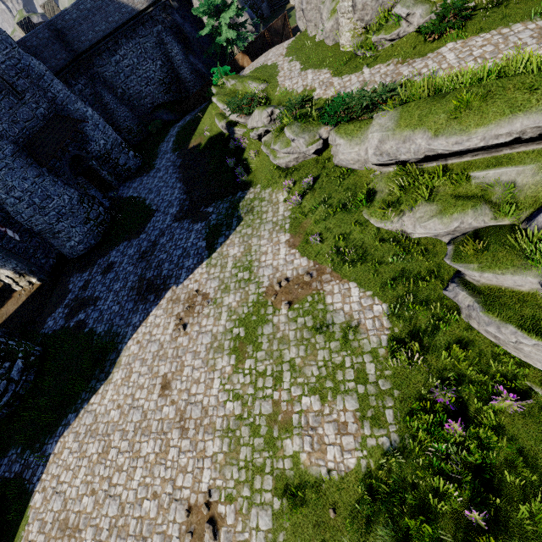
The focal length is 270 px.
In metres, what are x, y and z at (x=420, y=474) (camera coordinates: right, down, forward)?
(3.68, 5.01, 6.66)

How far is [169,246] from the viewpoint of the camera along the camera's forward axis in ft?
53.8

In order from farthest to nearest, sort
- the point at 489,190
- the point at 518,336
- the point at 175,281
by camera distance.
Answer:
the point at 175,281
the point at 489,190
the point at 518,336

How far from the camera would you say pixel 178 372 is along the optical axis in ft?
36.4

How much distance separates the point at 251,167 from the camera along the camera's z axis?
1769 cm

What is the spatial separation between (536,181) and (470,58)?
6.08 meters

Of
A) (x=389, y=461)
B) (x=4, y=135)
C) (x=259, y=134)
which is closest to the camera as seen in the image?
(x=389, y=461)

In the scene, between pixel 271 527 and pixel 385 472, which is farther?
pixel 271 527

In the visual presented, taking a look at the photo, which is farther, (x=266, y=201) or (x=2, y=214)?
(x=2, y=214)

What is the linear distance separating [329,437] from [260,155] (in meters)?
15.7

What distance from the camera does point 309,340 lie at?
9.71m

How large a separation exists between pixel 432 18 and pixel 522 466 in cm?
1686

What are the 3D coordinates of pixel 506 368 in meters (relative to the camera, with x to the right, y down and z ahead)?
(6.22, 2.59, 7.17)

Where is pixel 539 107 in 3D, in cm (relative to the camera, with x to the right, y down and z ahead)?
(687, -417, 693)

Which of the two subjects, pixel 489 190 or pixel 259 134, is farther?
pixel 259 134

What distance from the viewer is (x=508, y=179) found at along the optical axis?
26.7 ft

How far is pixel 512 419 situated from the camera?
657cm

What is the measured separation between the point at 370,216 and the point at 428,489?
8.75 meters

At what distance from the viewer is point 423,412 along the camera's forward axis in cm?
745

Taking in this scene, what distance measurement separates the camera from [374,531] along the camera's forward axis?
21.3 feet

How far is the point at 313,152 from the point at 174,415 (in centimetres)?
1309

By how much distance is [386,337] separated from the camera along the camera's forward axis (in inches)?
348

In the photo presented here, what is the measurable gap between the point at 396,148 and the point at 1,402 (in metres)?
21.6
